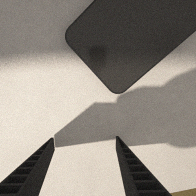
depth reading for the spot at pixel x=98, y=56:
13.1cm
depth reading for the phone @ x=134, y=35:
12.7cm
depth reading for the spot at pixel x=8, y=55:
13.8cm
depth reading for the spot at pixel x=3, y=128:
15.6cm
depth reading for the spot at pixel x=27, y=59:
13.9cm
depth reading for the spot at pixel x=171, y=148:
16.2cm
